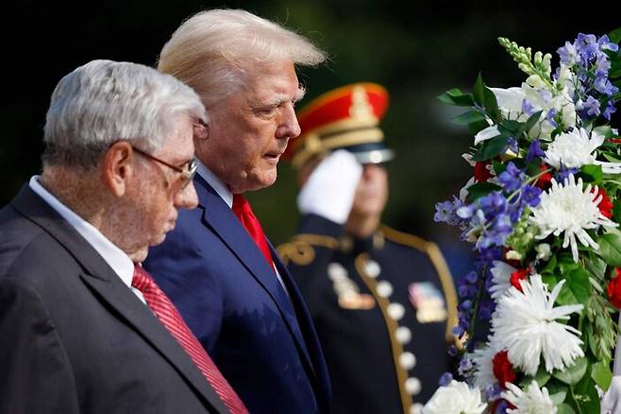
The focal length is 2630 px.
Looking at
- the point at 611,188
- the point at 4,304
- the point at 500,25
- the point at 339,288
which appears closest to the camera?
the point at 4,304

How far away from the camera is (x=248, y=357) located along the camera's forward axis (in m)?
6.81

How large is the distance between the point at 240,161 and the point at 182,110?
1269mm

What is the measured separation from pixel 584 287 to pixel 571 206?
196 mm

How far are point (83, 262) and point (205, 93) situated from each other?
160 centimetres

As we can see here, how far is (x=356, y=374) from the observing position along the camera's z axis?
452 inches

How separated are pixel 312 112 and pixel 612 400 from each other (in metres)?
7.14

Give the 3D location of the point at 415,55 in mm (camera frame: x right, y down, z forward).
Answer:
(881, -1268, 21984)

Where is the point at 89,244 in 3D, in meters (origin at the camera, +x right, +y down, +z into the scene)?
(-0.49, 0.08, 5.77)

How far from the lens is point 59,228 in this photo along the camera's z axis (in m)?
5.70

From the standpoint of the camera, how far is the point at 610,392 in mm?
6273

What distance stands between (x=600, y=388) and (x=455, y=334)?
0.49m

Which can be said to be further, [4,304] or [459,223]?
[459,223]

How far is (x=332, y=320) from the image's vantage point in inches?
454

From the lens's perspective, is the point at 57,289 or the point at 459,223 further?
the point at 459,223

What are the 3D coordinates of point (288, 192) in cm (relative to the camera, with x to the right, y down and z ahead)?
(-17, -11, 1981)

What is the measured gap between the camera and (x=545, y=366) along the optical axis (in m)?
5.96

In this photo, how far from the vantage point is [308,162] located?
13062 mm

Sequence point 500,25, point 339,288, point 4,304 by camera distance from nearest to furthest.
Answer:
point 4,304 < point 339,288 < point 500,25

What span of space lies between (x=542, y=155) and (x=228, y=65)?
1134mm

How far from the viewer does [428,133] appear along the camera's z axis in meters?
23.4

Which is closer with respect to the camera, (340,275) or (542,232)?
(542,232)

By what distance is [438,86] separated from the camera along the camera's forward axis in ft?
73.0
